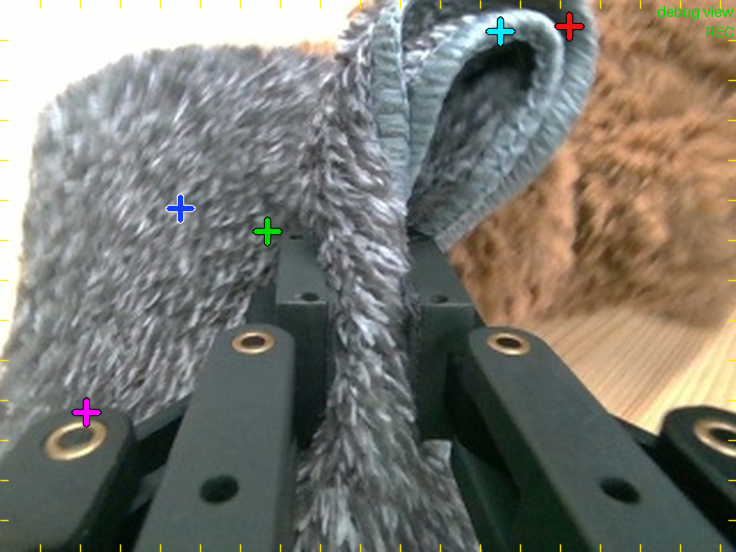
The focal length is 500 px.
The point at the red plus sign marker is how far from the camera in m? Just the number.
0.117
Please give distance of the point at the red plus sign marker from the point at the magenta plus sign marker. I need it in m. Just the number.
0.124
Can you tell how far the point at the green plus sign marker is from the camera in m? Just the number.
0.117
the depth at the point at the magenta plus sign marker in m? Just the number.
0.061
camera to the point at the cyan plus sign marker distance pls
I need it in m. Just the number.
0.105
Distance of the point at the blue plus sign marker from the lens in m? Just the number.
0.121
